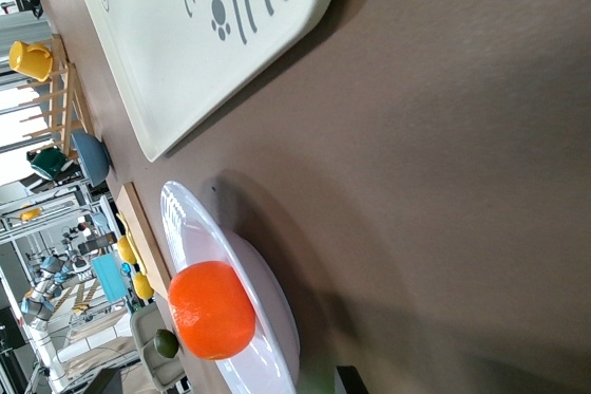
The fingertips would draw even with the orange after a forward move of 0.11 m.
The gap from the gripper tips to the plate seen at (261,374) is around 0.18 m.
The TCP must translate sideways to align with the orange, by 0.02 m to the left.
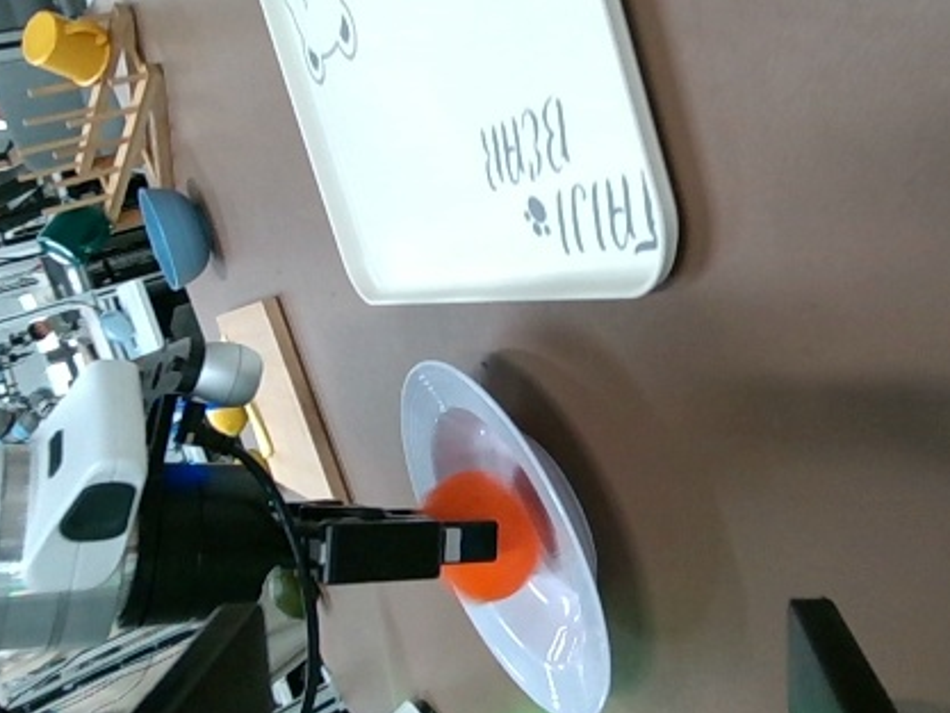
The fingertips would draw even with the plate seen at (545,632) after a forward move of 0.34 m.
